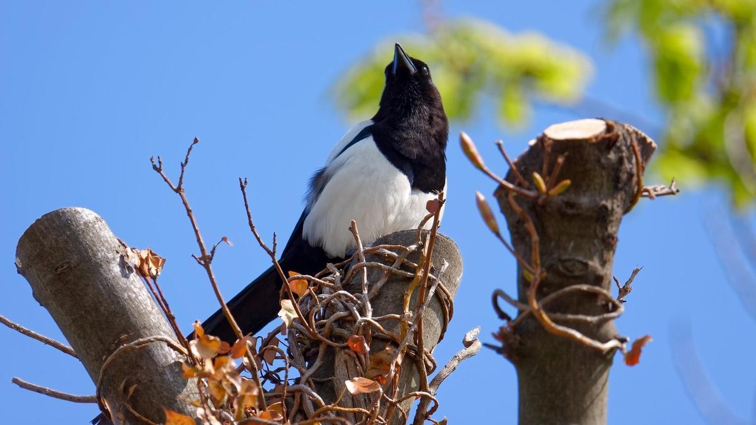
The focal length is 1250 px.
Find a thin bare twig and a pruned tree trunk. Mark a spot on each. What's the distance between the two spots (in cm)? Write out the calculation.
Thin bare twig: pixel (204, 255), depth ≈ 98.2 cm
Pruned tree trunk: pixel (103, 312), depth ≈ 103.0 cm
Offset across the image ≈ 10.1 cm
Depth offset = 103.0 - 98.2 = 4.8 cm
Distance = √(offset across the image² + depth offset²) = √(10.1² + 4.8²) = 11.2 cm
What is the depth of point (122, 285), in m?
1.039
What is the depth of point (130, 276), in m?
1.048
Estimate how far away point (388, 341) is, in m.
1.112
